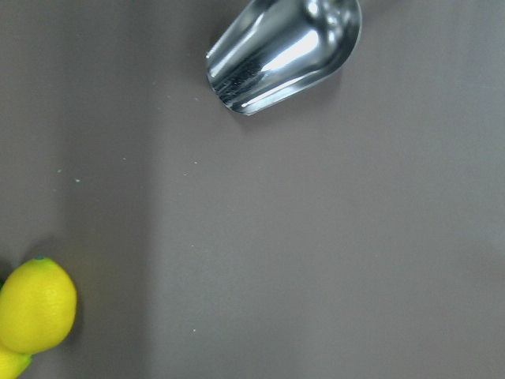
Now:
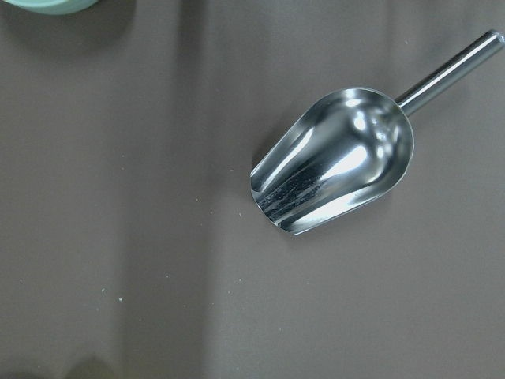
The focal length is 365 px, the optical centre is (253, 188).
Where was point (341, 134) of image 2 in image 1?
[293, 18]
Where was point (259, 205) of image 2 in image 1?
[215, 89]
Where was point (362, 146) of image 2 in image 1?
[314, 30]
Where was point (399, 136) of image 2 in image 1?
[349, 20]
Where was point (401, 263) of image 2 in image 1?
[345, 150]
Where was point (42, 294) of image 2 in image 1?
out of view
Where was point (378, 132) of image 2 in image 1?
[329, 16]
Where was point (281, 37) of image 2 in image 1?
out of view
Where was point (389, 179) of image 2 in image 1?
[337, 62]
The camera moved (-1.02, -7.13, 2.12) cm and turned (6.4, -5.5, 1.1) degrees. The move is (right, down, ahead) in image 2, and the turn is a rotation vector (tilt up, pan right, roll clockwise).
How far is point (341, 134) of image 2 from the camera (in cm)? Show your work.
Match in image 1: (293, 18)
Lens distortion: small
Corrected for the turn = (293, 18) rotated by (-6.4, 5.5, -1.1) degrees = (324, 62)
Disparity in y = 62 - 134 = -72 px
Pixels from centre = 62 - 188 = -126 px
Depth = (focal length × move down - pixels from centre × move ahead) / disparity = (365 × (-7.13) - (-126) × 2.12) / (-72) = (-2602.45 - (-267.12)) / (-72) = -2335.33 / (-72) = 32.4 cm
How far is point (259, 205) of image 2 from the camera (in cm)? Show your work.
Match in image 1: (215, 89)
Lens distortion: small
Corrected for the turn = (215, 89) rotated by (-6.4, 5.5, -1.1) degrees = (249, 132)
Disparity in y = 132 - 205 = -73 px
Pixels from centre = 132 - 188 = -56 px
Depth = (focal length × move down - pixels from centre × move ahead) / disparity = (365 × (-7.13) - (-56) × 2.12) / (-73) = (-2602.45 - (-118.72)) / (-73) = -2483.73 / (-73) = 34.0 cm
